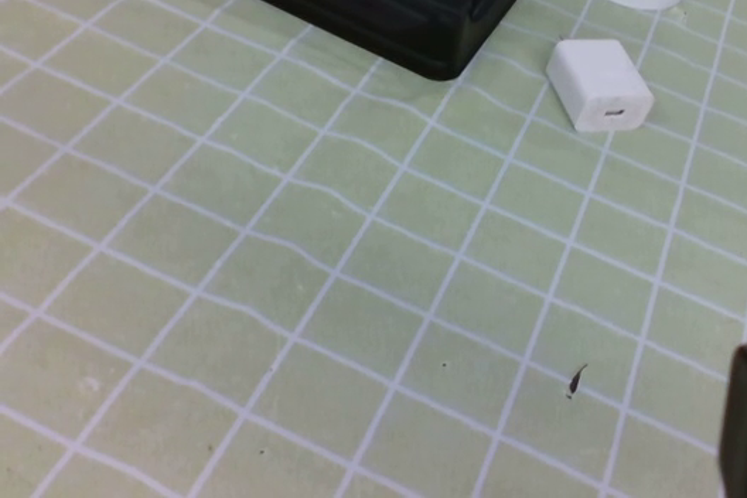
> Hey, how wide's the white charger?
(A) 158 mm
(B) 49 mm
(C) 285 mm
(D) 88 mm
(B) 49 mm
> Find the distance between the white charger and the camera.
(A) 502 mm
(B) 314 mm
(A) 502 mm
